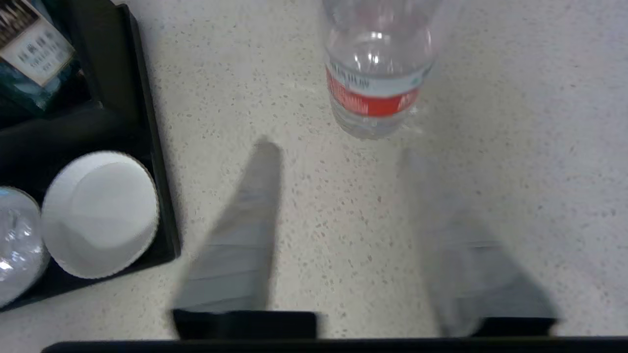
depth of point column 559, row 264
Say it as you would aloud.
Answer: Twenty-three centimetres
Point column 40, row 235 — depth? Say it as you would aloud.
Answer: Twenty-six centimetres
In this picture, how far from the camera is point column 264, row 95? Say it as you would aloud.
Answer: Twenty-eight centimetres
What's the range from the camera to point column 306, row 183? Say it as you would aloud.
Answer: Twenty-seven centimetres
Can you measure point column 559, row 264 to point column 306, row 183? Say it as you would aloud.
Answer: Twenty centimetres
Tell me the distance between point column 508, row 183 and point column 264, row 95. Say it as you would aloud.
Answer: Twenty-two centimetres
